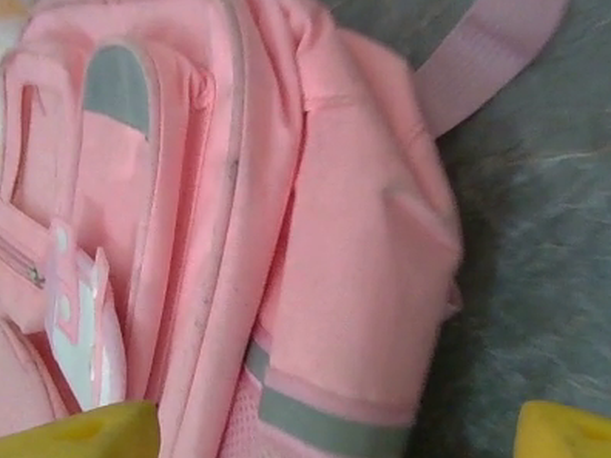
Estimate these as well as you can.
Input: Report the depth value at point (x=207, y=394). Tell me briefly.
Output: The camera is 0.193 meters from point (x=207, y=394).
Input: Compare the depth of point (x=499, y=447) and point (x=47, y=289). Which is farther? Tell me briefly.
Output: Point (x=47, y=289) is more distant.
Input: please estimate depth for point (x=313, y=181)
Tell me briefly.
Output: The depth is 0.175 meters.
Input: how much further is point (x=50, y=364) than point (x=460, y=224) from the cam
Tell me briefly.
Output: 0.110 meters farther.
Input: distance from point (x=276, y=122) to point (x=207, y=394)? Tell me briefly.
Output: My estimate is 0.087 meters.
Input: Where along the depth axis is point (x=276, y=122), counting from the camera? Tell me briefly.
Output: Depth: 0.183 meters.
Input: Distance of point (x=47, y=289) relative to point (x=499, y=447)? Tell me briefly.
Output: They're about 0.219 meters apart.
